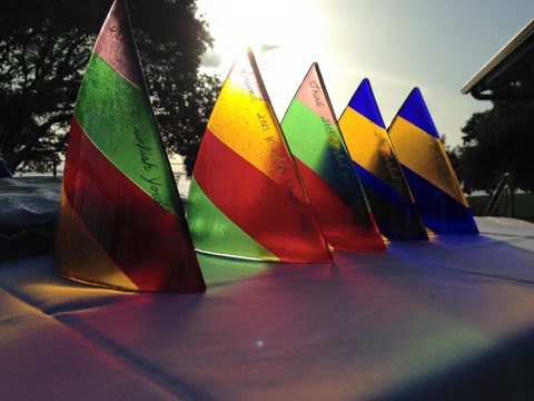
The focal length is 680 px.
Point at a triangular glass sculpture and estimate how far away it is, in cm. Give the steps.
Location: (249, 181)
Edges: (234, 65), (267, 258)
Size in pixels = √((267 − 234)² + (258 − 65)²) = 196 px
Actual size ≈ 19.5 cm
Depth = focal length × actual size ÷ size in pixels = 680 × 19.5 ÷ 196 = 67.7 cm
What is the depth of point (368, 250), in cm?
72.8
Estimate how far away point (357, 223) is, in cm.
73.4
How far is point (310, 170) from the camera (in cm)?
76.9
